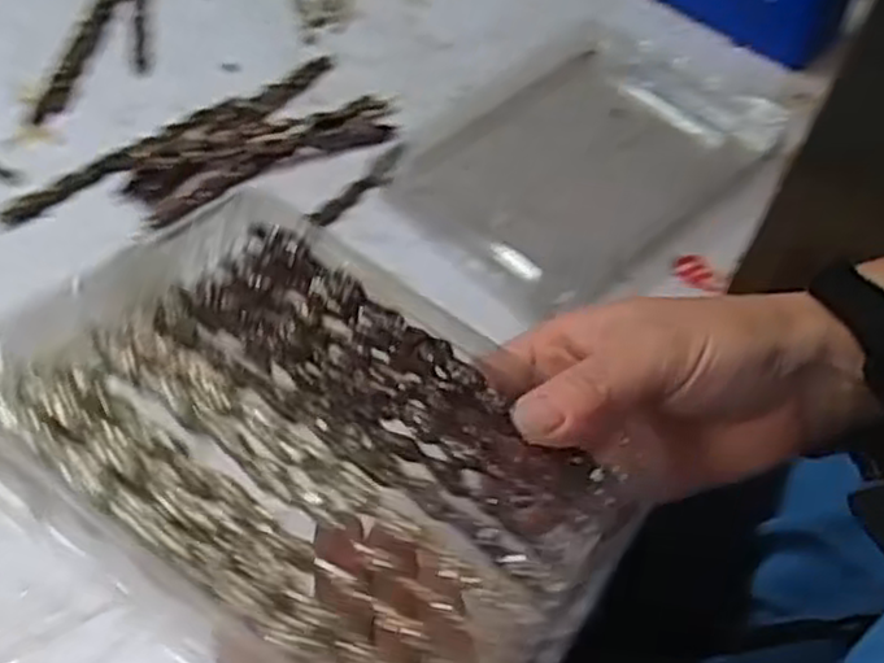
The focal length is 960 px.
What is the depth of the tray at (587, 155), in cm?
53.8
